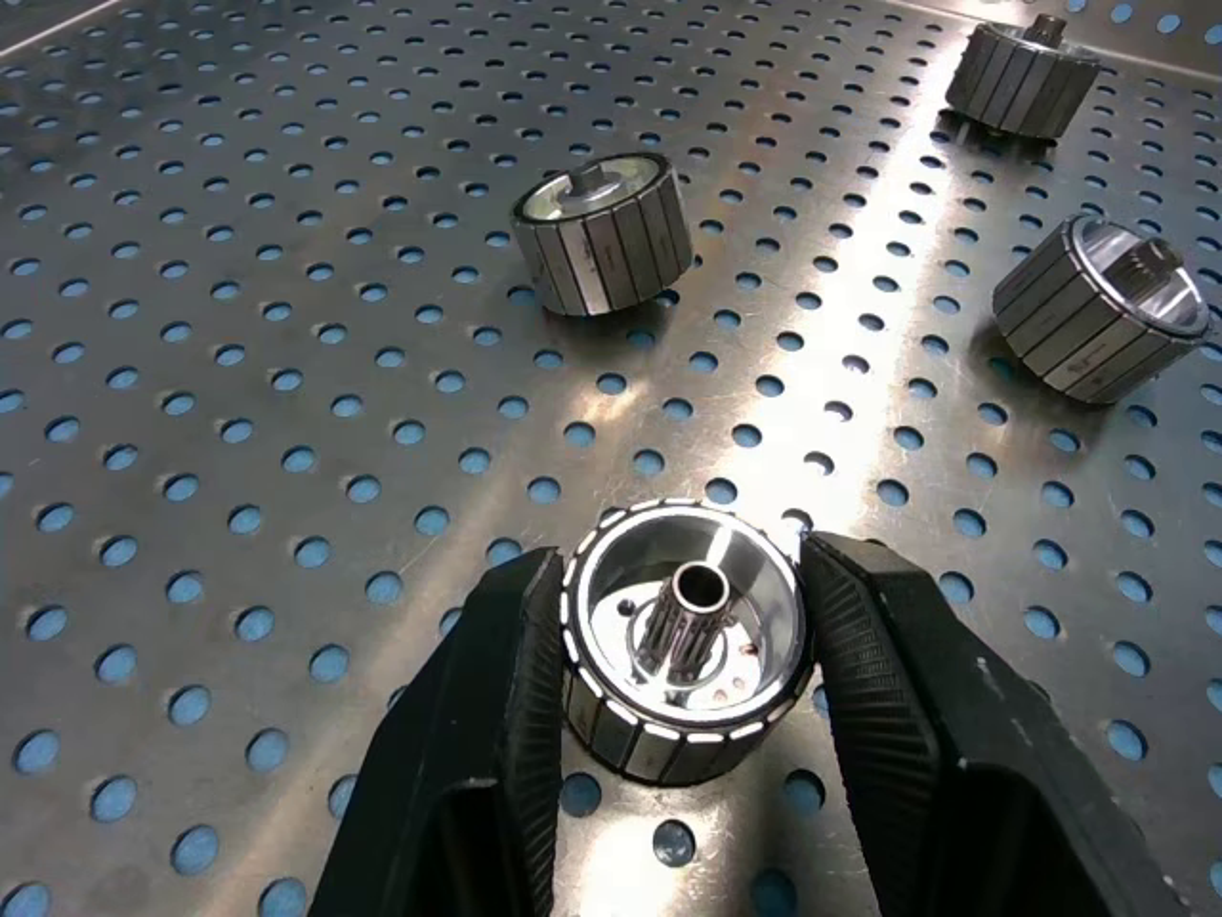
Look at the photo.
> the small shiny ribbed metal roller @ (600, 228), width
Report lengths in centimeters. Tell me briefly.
Width-wise, the small shiny ribbed metal roller @ (600, 228) comes in at 3.4 centimeters.
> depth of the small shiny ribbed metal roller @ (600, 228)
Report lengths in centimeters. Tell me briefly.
The camera is separated from the small shiny ribbed metal roller @ (600, 228) by 14.7 centimeters.
